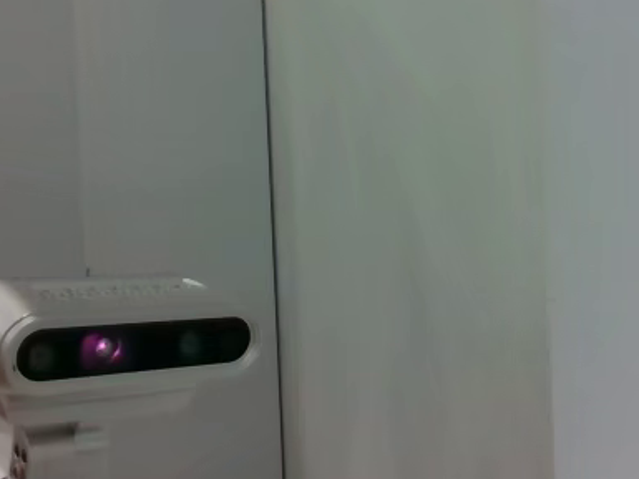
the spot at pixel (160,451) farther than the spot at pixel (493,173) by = 90.9 centimetres
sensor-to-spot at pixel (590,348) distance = 78.0 centimetres
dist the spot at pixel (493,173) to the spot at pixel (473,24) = 18.3 centimetres
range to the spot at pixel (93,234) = 197.5 centimetres
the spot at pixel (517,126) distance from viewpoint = 111.0 centimetres
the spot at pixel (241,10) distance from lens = 197.0 centimetres
